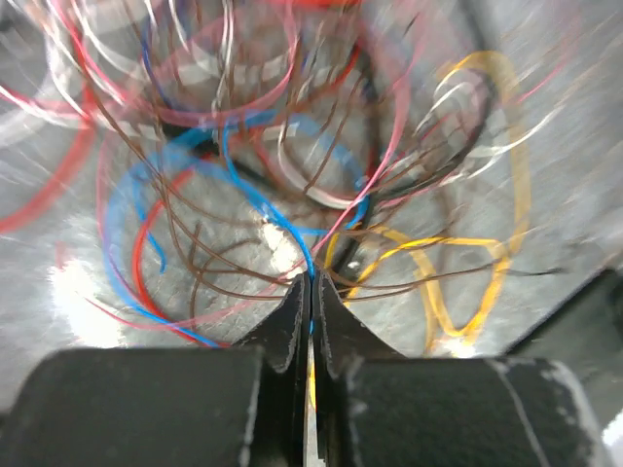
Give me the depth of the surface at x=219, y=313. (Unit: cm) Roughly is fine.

From where the picture was taken, the surface at x=219, y=313 is about 20 centimetres away.

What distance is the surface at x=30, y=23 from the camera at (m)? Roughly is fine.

The surface at x=30, y=23 is at a depth of 0.17 metres.

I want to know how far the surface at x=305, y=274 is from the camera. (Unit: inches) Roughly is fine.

In this image, the depth of the surface at x=305, y=274 is roughly 6 inches.

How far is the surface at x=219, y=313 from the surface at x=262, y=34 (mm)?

Measured point to point, the surface at x=219, y=313 and the surface at x=262, y=34 are 152 millimetres apart.

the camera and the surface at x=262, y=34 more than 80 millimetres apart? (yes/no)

Yes.

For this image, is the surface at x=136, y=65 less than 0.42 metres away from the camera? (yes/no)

Yes.

